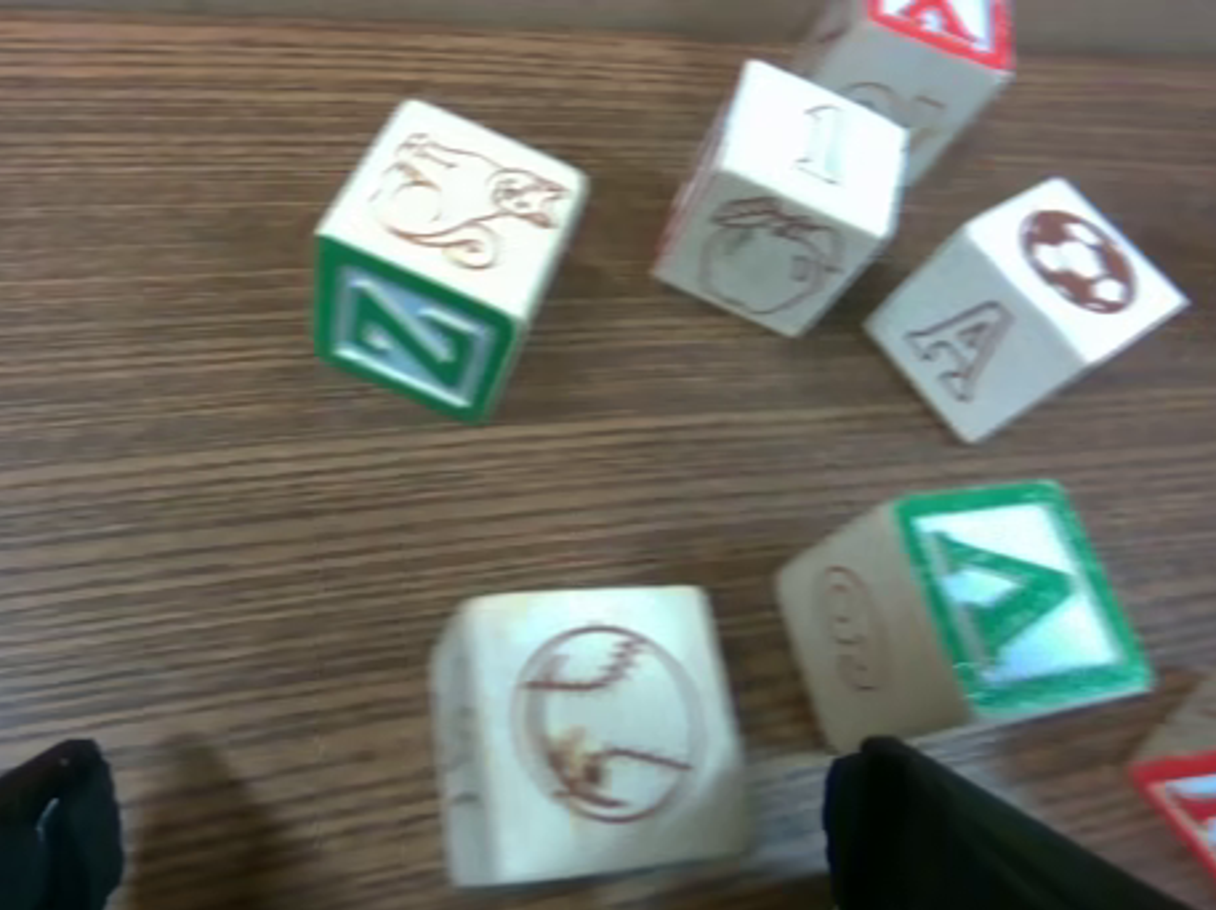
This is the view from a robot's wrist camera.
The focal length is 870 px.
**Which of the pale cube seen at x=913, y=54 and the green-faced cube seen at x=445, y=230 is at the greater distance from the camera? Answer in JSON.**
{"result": "pale cube"}

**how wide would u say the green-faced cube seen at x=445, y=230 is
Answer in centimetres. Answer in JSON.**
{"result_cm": 3.1}

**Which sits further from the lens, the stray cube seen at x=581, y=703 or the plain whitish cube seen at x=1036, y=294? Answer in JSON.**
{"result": "plain whitish cube"}

